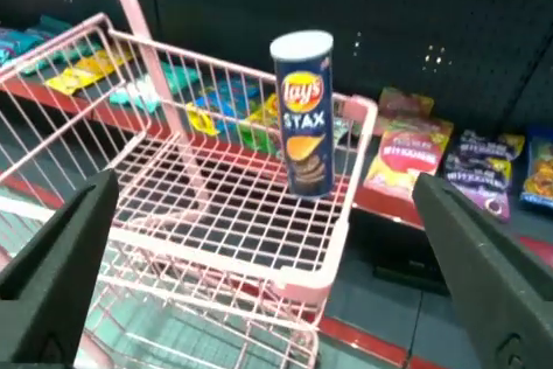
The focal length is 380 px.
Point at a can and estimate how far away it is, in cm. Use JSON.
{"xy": [303, 113], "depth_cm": 44.7}
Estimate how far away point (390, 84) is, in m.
0.85
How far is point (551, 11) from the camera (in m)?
0.65
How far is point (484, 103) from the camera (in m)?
0.79
